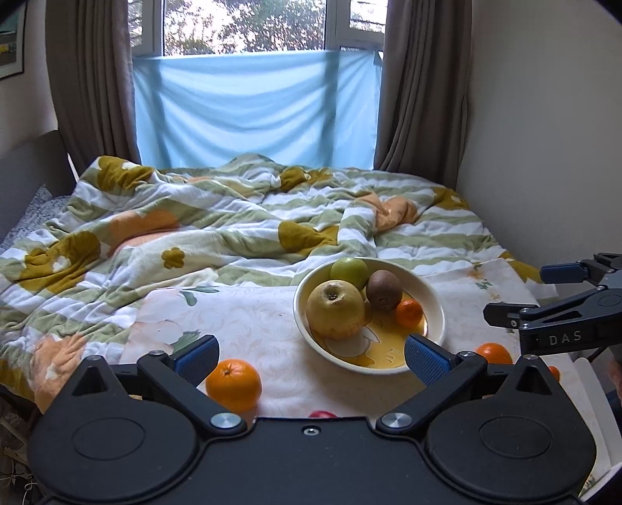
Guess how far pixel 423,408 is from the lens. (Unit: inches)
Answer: Roughly 2.6in
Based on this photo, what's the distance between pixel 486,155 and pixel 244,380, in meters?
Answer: Roughly 1.326m
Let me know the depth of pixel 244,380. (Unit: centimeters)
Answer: Roughly 26.1cm
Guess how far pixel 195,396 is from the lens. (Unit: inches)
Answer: Roughly 2.8in
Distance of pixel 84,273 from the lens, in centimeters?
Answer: Roughly 69.6cm
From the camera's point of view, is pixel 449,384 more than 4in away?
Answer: No
